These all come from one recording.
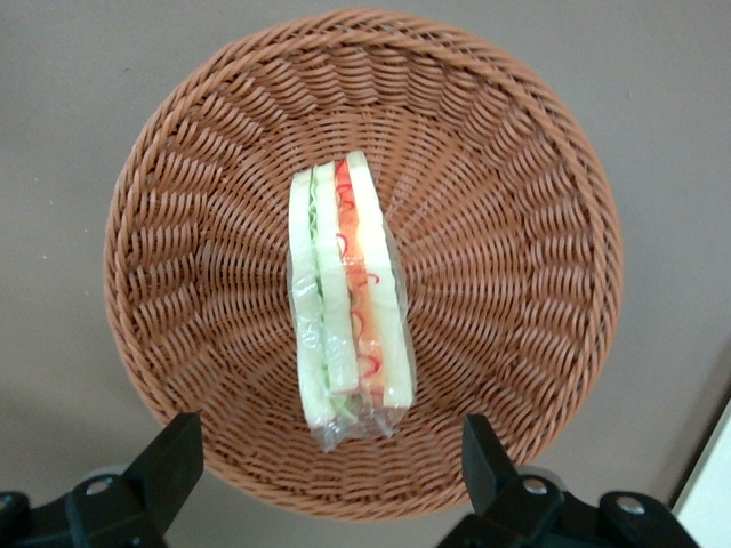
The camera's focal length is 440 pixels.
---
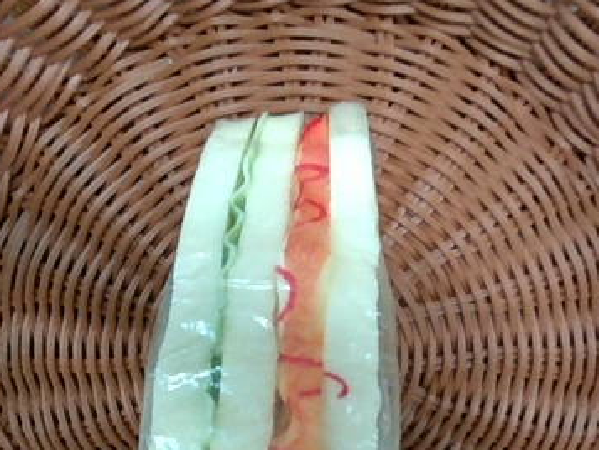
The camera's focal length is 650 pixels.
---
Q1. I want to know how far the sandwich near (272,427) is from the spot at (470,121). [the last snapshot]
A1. 124 millimetres.

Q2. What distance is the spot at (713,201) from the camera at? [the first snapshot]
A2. 291 millimetres.

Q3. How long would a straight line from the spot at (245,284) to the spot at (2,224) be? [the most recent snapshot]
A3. 118 millimetres.

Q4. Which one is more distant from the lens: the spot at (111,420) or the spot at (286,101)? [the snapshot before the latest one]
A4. The spot at (111,420).

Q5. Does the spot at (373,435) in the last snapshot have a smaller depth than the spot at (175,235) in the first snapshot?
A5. Yes.

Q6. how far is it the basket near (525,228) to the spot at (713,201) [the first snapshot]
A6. 129 millimetres.

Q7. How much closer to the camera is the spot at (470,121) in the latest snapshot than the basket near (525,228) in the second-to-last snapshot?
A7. 72 millimetres.

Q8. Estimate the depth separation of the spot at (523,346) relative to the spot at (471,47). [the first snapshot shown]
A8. 64 millimetres.

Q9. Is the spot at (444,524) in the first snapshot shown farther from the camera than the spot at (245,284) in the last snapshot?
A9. Yes.

